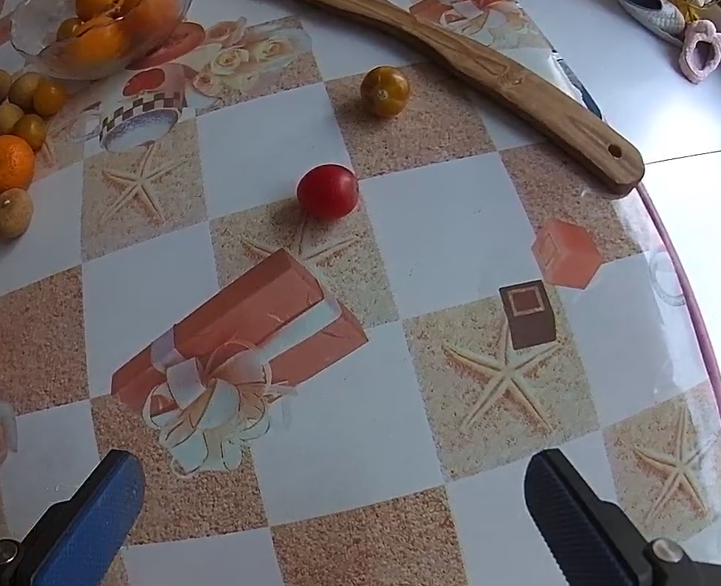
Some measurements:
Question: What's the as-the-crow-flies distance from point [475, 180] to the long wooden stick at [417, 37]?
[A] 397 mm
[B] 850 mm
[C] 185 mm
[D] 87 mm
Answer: D

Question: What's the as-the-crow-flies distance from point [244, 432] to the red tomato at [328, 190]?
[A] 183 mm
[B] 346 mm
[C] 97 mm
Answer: C

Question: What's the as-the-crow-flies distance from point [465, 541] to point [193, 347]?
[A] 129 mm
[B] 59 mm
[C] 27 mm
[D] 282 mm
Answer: A

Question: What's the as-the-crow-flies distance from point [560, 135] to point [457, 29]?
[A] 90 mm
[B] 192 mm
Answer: A

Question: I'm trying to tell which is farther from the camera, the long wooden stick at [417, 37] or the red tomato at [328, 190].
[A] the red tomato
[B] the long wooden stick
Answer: B

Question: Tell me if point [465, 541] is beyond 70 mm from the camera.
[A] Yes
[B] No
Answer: A

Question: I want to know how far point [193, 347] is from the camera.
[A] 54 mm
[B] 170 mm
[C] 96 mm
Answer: B

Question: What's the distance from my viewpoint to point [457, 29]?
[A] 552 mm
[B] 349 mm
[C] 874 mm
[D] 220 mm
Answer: D

